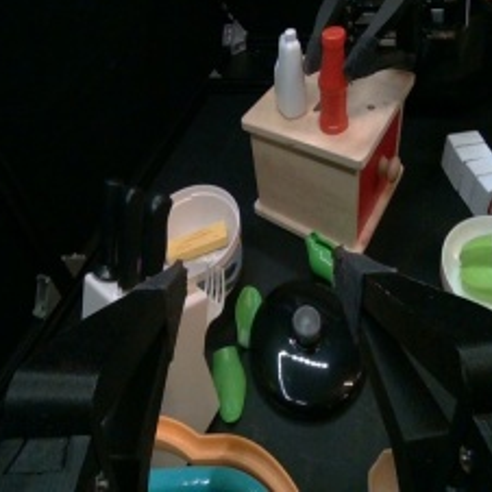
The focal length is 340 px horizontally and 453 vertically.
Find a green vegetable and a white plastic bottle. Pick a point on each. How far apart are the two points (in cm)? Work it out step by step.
Green vegetable: at (231, 384), depth ≈ 32.2 cm
White plastic bottle: at (288, 75), depth ≈ 34.4 cm
Offset across the image ≈ 23.3 cm
Depth offset = 34.4 − 32.2 = 2.2 cm
Straight-line distance = √(offset across the image² + depth offset²) = √(23.3² + 2.2²) = 23.4 cm
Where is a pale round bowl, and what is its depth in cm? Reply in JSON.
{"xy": [199, 229], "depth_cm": 42.3}
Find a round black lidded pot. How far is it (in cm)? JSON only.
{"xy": [314, 349], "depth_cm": 31.3}
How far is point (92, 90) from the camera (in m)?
0.424
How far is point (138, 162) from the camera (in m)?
0.516
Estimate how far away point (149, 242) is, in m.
0.215
